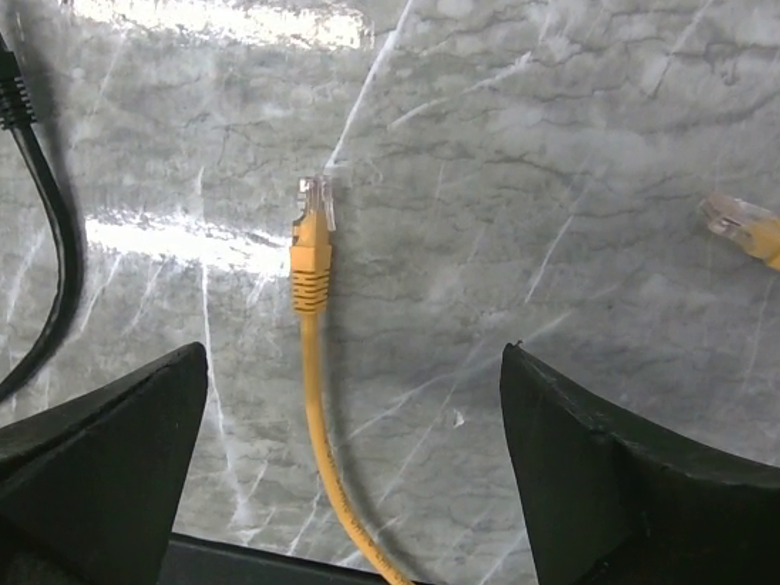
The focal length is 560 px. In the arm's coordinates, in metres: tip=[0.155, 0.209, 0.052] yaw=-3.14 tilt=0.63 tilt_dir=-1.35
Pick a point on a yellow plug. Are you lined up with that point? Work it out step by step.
Yellow plug: at (773, 241)
Going straight down, the gripper lands at: (376, 312)
Error right in the image ≈ 0.115 m
Error up in the image ≈ 0.030 m
Image right, in the arm's axes = (cos(yaw), sin(yaw)) = (cos(-3.14), sin(-3.14)) = (-1.000, -0.002)
Image up, in the arm's axes = (-sin(yaw), cos(yaw)) = (0.002, -1.000)
Move = error right * image right + error up * image up = 0.115 * (-1.000, -0.002) + 0.030 * (0.002, -1.000) = (-0.115, -0.030) m
New position = tip + move = (0.155, 0.209) + (-0.115, -0.030) = (0.040, 0.179) m
Length of the move = sqrt((-0.115)^2 + (-0.030)^2) = 0.119 m
Lined up (within 0.02 m)? 0.119 >= 0.02, so no
